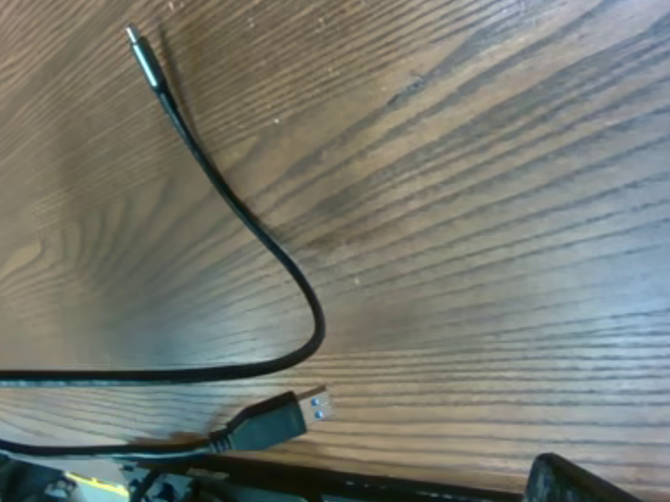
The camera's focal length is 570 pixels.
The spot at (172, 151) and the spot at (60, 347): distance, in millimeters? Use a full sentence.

A string stretched from the spot at (172, 151) to the spot at (60, 347) would measure 288 mm.

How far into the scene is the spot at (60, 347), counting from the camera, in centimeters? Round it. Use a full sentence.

The z-distance from the camera to the spot at (60, 347) is 49 cm.

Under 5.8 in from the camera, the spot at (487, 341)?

No.

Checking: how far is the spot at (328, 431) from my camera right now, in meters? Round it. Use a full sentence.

The z-distance from the camera to the spot at (328, 431) is 0.34 m.

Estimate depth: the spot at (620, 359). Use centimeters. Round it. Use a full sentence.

The camera sees the spot at (620, 359) at a depth of 23 cm.

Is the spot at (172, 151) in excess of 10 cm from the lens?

Yes.

